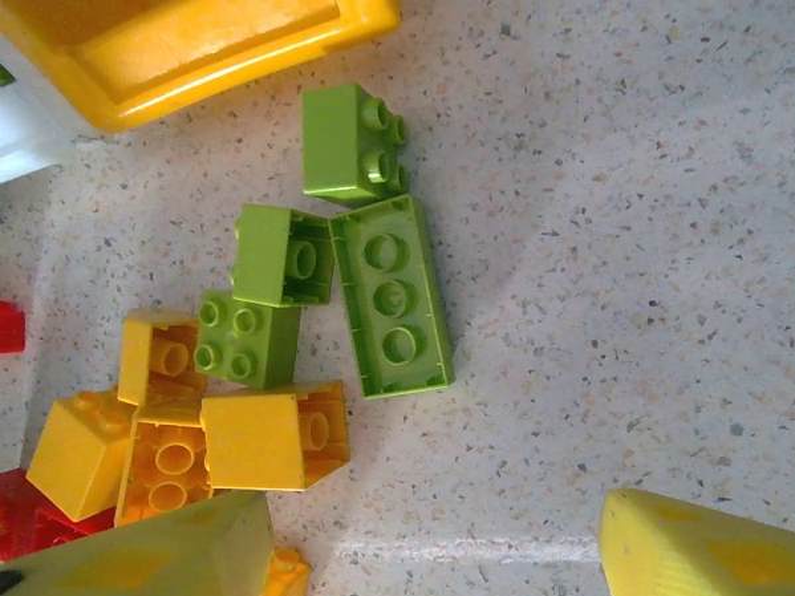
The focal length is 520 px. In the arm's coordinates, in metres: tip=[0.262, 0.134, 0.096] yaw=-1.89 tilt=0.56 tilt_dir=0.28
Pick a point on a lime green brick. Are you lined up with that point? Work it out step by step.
Lime green brick: at (355, 138)
Spot straight below the gripper: (518, 424)
Gap right in the image: about -0.041 m
Gap up in the image: about 0.090 m
Image right, in the arm's axes = (cos(yaw), sin(yaw)) = (cos(-1.89), sin(-1.89)) = (-0.314, -0.949)
Image up, in the arm's axes = (-sin(yaw), cos(yaw)) = (0.949, -0.314)
Move = gap right * image right + gap up * image up = -0.041 * (-0.314, -0.949) + 0.090 * (0.949, -0.314) = (0.098, 0.011) m
Target = tip + move = (0.262, 0.134) + (0.098, 0.011) = (0.360, 0.145) m
Distance to move = sqrt(0.098^2 + 0.011^2) = 0.099 m
Lined up (within 0.02 m)? 0.099 >= 0.02, so no
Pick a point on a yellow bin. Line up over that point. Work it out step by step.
Yellow bin: at (128, 60)
Spot straight below the gripper: (518, 424)
Gap right in the image: about -0.118 m
Gap up in the image: about 0.121 m
Image right, in the arm's axes = (cos(yaw), sin(yaw)) = (cos(-1.89), sin(-1.89)) = (-0.314, -0.949)
Image up, in the arm's axes = (-sin(yaw), cos(yaw)) = (0.949, -0.314)
Move = gap right * image right + gap up * image up = -0.118 * (-0.314, -0.949) + 0.121 * (0.949, -0.314) = (0.152, 0.074) m
Target = tip + move = (0.262, 0.134) + (0.152, 0.074) = (0.414, 0.208) m
Distance to move = sqrt(0.152^2 + 0.074^2) = 0.169 m
Lined up before the move (within 0.02 m)? 0.169 >= 0.02, so no
